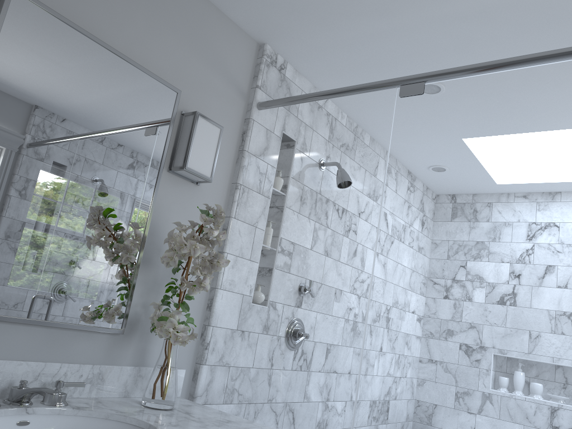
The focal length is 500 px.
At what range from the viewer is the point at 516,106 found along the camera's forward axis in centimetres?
565

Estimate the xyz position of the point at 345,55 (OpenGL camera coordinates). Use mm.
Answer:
(290, 777, -2414)

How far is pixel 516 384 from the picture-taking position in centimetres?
503

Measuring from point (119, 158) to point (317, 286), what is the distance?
3782 mm

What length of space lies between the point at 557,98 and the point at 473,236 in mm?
1855

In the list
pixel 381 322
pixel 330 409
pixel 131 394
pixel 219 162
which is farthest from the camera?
pixel 381 322

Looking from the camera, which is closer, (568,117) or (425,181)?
(568,117)

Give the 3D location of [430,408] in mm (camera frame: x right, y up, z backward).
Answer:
(1538, -2053, -5255)

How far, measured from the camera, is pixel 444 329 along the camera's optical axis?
571cm

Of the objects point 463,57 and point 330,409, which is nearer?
point 463,57

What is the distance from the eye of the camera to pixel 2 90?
147 cm

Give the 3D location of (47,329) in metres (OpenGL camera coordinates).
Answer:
(-0.77, -0.37, -1.60)

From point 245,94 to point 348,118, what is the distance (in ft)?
14.6

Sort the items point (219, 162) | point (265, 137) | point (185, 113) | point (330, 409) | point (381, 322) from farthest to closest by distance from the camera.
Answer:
point (265, 137)
point (381, 322)
point (330, 409)
point (219, 162)
point (185, 113)

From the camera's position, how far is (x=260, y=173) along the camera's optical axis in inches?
240

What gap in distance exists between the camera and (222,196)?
224 centimetres

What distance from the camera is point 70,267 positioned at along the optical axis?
5.38 feet

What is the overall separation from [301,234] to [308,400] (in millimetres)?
1832

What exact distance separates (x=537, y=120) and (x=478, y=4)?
14.0ft

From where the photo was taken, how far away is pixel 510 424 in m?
4.80

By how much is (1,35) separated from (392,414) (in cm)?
484

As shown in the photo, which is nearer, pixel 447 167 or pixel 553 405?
pixel 553 405

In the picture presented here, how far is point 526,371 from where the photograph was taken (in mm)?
5126
